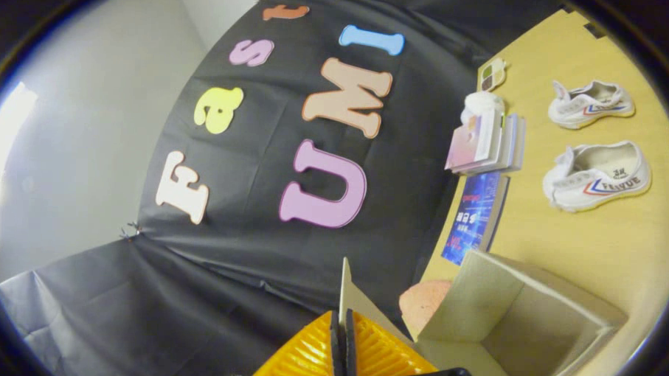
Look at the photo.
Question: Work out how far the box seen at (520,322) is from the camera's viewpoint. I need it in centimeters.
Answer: About 26.0 cm.

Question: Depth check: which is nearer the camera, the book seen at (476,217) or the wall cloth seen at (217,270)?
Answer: The book.

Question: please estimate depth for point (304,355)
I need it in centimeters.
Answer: About 7.9 cm.

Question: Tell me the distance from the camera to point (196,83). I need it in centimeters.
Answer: About 96.0 cm.

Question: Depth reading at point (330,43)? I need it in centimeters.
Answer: About 94.2 cm.

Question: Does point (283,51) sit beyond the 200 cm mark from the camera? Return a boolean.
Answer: False

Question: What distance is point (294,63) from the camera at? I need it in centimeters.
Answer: About 94.1 cm.

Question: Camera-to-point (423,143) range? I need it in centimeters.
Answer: About 89.7 cm.

